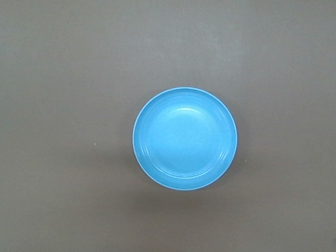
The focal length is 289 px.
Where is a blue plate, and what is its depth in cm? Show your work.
Position in the image: (184, 138)
Edges: (132, 138), (237, 138)
Apparent span = 237 - 132 = 105 px
Real span ≈ 19.9 cm
Depth = focal length × real span / apparent span = 289 × 19.9 / 105 = 54.8 cm
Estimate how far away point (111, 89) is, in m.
0.554
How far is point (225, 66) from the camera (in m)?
0.538
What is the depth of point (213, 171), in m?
0.558
